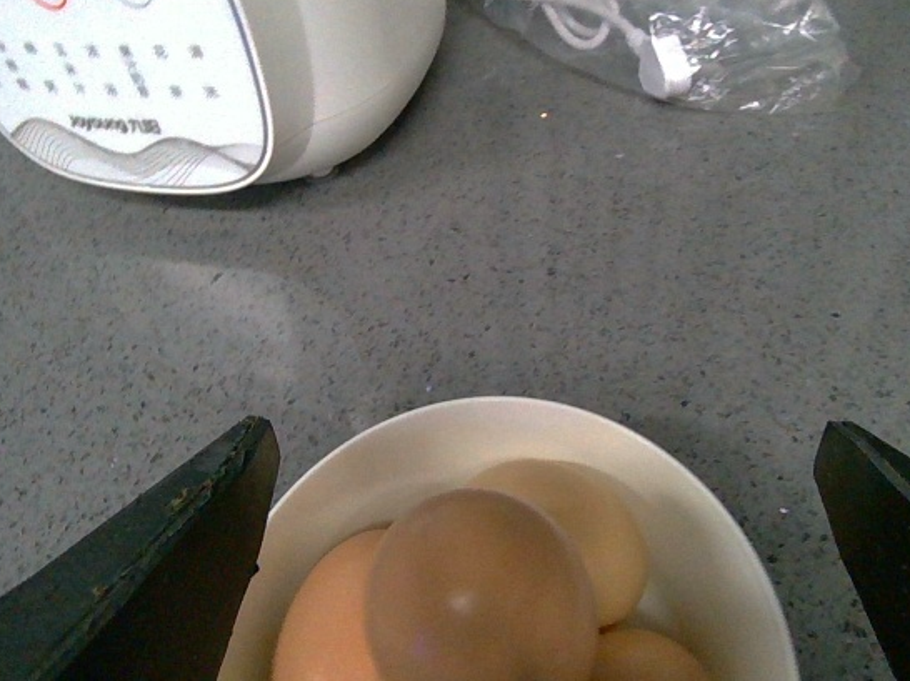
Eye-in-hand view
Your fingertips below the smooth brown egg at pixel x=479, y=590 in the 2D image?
no

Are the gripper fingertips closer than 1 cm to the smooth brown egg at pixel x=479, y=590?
no

